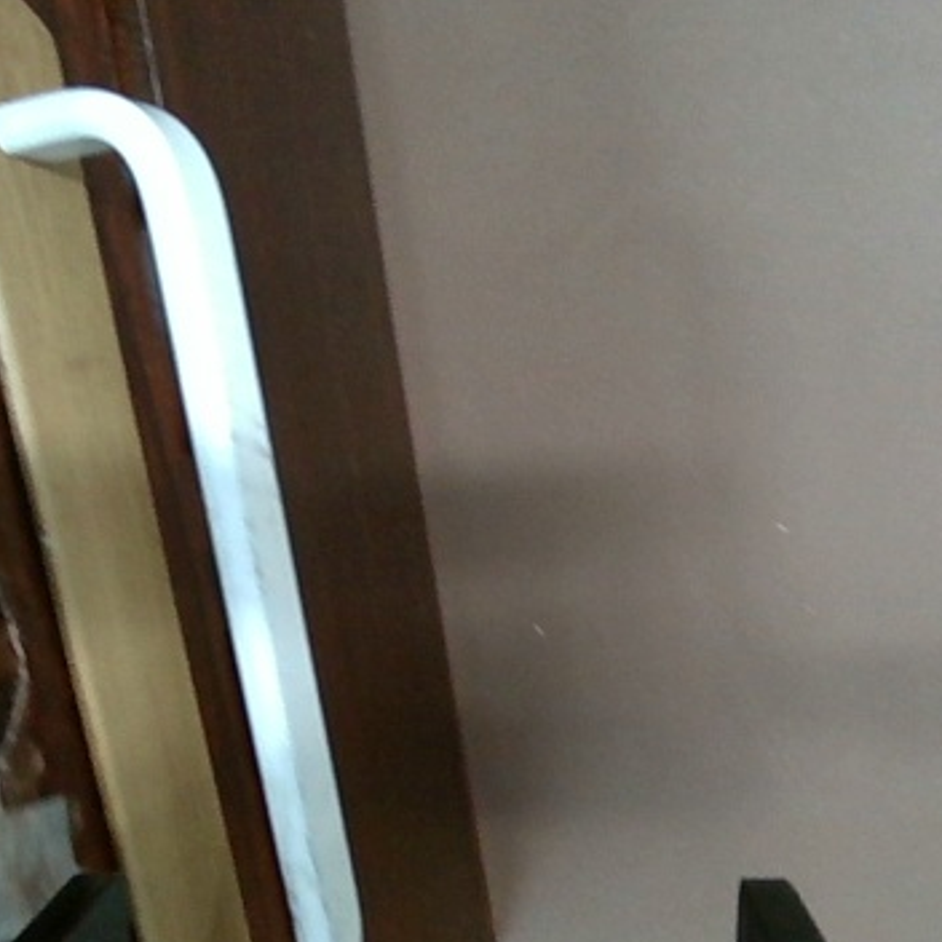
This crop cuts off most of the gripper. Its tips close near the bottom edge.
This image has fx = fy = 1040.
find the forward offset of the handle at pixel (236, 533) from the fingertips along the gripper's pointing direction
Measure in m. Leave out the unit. 0.006
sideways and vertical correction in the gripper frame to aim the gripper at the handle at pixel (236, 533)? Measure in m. 0.031 to the left, 0.064 up
